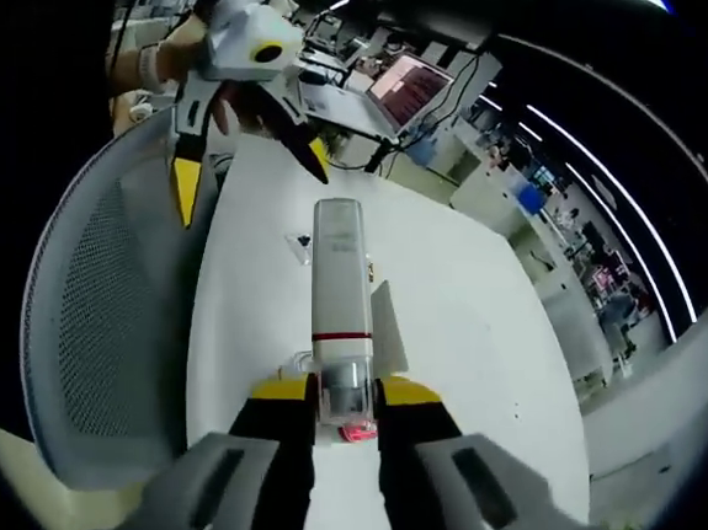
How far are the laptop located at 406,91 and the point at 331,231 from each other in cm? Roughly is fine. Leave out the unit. 67
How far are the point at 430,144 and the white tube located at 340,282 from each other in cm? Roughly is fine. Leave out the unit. 364
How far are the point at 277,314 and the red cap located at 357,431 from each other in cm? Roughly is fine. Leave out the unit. 20
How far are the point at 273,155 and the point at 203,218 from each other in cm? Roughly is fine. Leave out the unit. 27
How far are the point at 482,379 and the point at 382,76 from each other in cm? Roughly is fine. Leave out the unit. 93
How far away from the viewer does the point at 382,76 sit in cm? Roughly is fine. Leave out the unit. 71
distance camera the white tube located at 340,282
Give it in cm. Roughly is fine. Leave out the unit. 13
